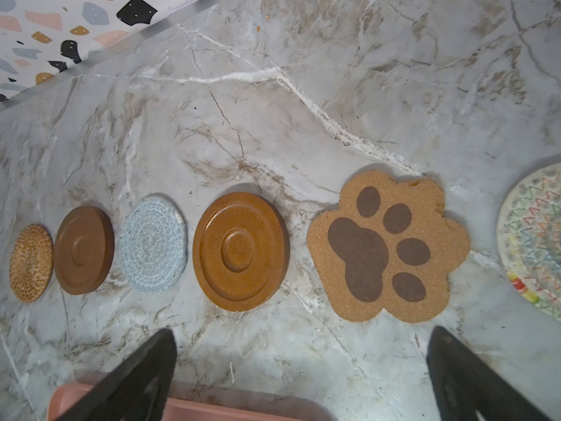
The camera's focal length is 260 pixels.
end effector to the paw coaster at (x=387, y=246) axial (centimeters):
10.8
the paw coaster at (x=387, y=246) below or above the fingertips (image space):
above
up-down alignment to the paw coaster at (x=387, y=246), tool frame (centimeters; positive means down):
4.4
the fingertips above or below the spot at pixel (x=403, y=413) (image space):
above
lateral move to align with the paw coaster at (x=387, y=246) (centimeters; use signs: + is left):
-7.2
